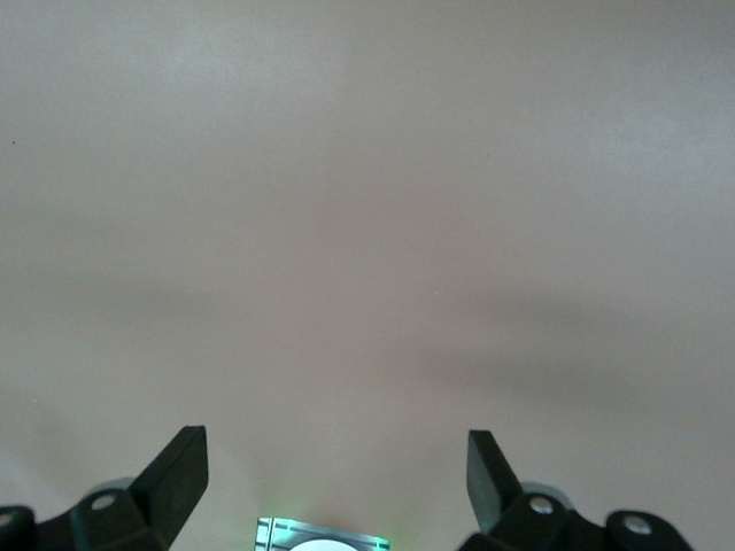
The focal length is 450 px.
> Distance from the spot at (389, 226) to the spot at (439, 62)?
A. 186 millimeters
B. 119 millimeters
A
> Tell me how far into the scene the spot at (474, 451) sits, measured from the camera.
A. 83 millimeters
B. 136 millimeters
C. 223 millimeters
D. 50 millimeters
B
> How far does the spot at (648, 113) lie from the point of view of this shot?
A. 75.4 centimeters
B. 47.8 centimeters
B
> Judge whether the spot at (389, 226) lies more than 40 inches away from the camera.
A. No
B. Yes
A
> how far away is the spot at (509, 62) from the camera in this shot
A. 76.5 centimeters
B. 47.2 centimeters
B
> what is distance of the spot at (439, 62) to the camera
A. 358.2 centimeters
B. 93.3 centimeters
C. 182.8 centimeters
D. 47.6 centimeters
D
